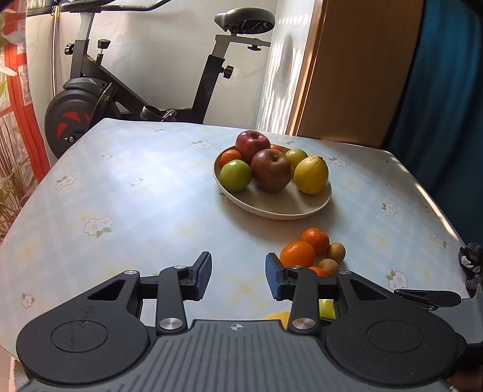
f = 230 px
To get the yellow lemon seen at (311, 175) sliding away from the green apple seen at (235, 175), which side of it do I hit, left or right, camera view?
Answer: left
Would choosing the yellow lemon be an error if the request was for whichever of the yellow lemon and the green apple is further left in the image?
Answer: yes
